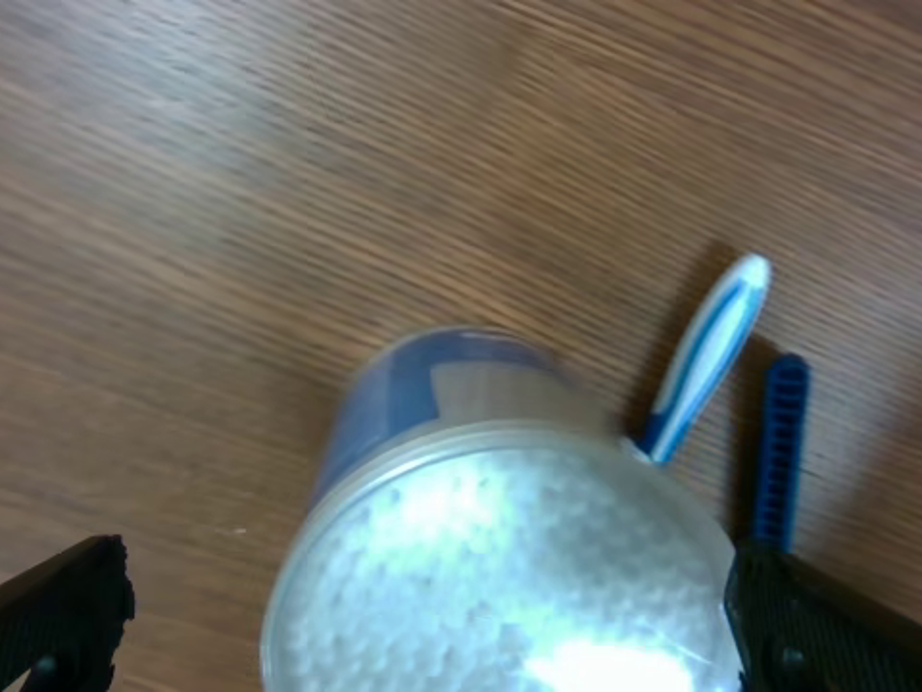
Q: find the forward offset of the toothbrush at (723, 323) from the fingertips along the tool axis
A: Around 8.1 cm
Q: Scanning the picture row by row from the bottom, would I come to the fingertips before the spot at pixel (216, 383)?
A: Yes
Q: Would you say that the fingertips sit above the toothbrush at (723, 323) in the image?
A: No
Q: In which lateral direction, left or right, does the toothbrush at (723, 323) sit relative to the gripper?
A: Right
